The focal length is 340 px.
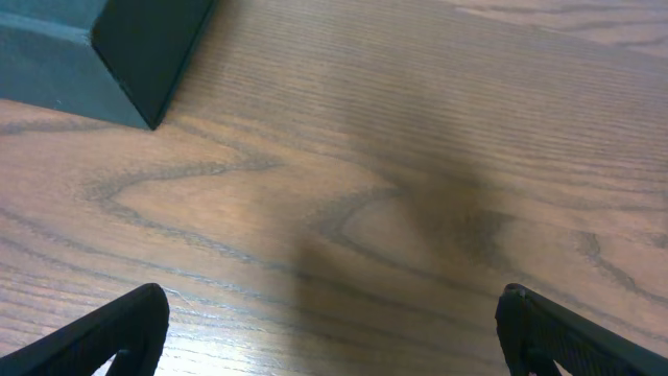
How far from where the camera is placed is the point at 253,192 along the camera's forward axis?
213 millimetres

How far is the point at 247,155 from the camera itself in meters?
0.22

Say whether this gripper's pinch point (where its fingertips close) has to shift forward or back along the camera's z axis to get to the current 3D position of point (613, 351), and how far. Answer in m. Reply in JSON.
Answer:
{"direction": "back", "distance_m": 0.036}

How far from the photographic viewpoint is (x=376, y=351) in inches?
7.35

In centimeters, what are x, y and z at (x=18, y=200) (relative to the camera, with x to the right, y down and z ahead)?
(-18.4, 0.8, 19.7)

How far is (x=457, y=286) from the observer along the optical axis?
0.20 meters

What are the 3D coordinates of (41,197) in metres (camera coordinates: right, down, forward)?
(-0.172, 0.007, 0.199)

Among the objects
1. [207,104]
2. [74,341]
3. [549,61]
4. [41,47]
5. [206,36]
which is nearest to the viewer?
[74,341]

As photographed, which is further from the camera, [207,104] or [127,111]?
[207,104]

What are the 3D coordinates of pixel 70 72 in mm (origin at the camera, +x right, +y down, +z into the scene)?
(-133, -58, 172)

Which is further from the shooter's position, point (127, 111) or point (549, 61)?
point (549, 61)

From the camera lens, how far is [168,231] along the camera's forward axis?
0.653ft

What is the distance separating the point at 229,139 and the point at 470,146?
6.60 inches

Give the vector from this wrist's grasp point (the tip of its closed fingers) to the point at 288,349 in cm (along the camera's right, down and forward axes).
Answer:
(-2.3, 5.3, 8.8)

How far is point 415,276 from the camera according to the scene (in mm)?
204

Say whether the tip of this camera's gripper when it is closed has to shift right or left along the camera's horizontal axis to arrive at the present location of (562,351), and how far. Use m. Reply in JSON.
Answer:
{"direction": "right", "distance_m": 0.048}

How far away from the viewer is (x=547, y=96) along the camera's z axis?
265mm

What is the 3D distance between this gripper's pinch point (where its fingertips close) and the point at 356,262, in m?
0.11

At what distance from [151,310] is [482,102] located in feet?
0.83

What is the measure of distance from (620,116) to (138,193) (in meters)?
0.36

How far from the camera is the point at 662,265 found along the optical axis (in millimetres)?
222

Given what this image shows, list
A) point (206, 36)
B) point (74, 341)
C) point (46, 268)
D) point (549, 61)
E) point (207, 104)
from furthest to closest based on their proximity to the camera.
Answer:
point (549, 61) → point (206, 36) → point (207, 104) → point (46, 268) → point (74, 341)

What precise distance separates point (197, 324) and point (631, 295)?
0.869 feet

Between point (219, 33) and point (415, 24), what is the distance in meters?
0.16

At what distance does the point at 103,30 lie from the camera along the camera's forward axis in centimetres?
15.7

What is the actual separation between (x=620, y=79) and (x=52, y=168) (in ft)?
1.40

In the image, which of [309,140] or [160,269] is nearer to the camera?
[160,269]
